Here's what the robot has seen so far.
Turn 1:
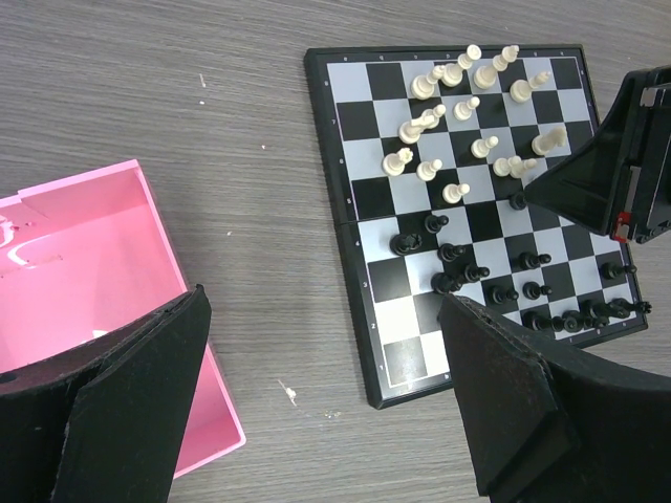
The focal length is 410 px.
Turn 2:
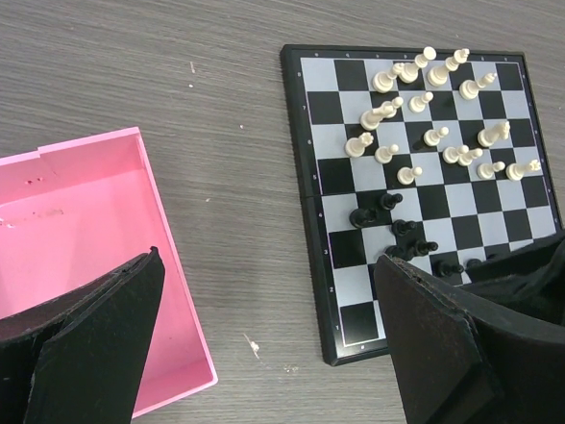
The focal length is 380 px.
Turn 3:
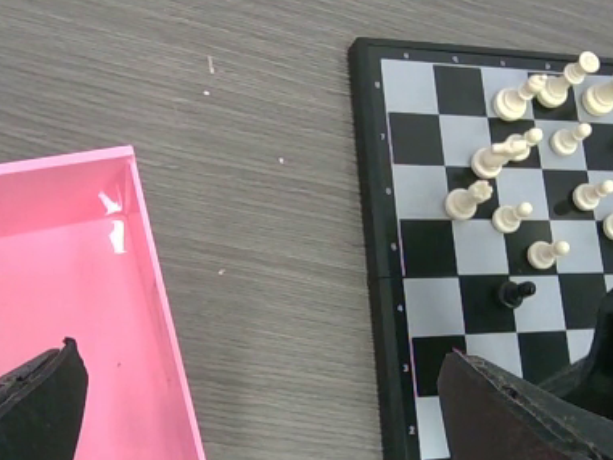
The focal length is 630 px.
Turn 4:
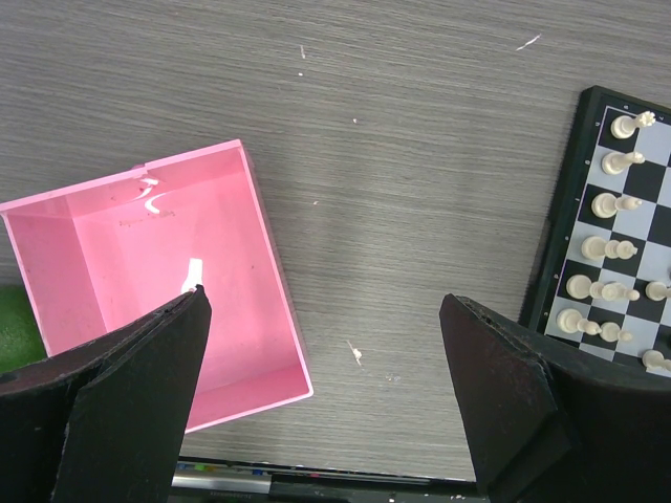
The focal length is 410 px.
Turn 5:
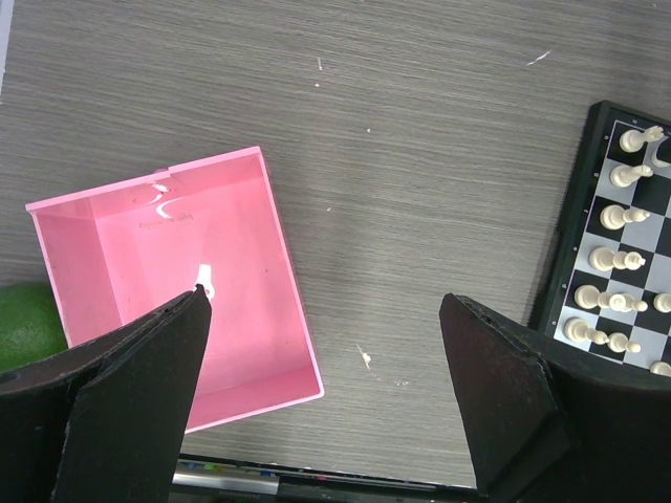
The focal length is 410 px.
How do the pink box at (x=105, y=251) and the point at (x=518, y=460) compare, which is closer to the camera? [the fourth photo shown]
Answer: point at (x=518, y=460)
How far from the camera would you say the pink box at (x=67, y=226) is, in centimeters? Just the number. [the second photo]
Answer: 28.1
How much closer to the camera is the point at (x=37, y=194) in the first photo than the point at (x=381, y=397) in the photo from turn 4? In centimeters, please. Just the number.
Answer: 13.6
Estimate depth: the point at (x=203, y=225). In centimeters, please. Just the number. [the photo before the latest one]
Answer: 32.2
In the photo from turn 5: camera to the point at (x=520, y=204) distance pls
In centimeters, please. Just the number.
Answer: 34.7
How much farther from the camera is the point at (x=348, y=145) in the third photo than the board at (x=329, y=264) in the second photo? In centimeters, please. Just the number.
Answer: 5.4
